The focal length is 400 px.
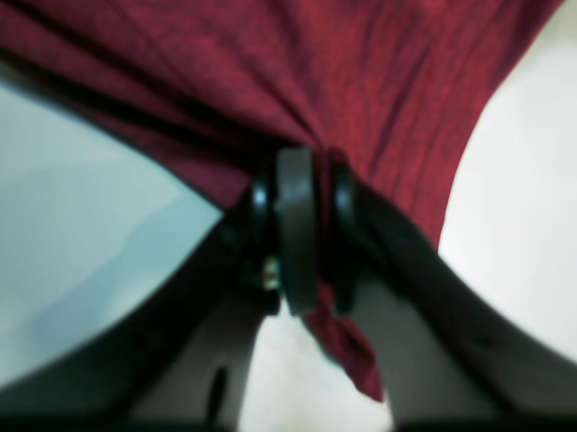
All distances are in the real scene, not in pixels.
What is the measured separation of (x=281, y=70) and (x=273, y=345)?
90mm

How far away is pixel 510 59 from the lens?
13.2 cm

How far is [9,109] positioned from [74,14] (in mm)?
32

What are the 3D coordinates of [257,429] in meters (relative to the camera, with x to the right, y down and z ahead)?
(-0.011, 0.075, 0.142)

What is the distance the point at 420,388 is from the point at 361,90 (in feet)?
0.302

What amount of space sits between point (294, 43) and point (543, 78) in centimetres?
10.0

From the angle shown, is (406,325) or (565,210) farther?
(565,210)

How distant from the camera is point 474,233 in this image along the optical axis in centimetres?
14.8

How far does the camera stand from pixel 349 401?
0.489 feet

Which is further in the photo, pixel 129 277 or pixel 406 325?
pixel 129 277

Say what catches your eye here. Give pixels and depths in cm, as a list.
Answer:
- t-shirt (287, 41): 11.7 cm

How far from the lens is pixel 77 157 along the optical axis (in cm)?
11.7

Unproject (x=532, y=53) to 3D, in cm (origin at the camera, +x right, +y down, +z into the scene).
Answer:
(9.2, -6.1, 14.1)

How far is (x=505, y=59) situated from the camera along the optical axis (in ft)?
0.434

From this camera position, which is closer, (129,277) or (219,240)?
(219,240)

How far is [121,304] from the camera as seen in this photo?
126 mm

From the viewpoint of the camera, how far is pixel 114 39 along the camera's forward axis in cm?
10.6

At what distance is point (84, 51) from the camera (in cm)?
10.7
